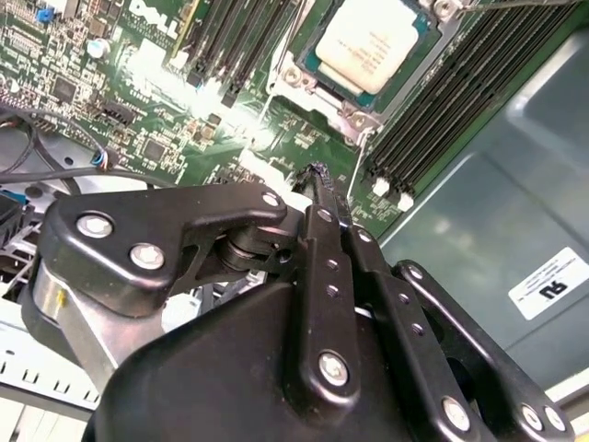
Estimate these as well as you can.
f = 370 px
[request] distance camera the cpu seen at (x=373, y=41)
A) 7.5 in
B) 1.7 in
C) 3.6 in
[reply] A
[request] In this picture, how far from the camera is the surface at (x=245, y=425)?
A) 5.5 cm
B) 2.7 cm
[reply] A
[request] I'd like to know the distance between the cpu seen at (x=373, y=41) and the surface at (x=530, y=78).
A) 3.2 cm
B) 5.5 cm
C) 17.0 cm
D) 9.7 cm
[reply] D
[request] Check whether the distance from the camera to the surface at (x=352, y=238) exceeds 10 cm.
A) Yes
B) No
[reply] A
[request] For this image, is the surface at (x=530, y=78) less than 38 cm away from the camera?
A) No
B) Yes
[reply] B
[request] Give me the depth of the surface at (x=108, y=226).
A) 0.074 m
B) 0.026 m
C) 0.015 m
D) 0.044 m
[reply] A
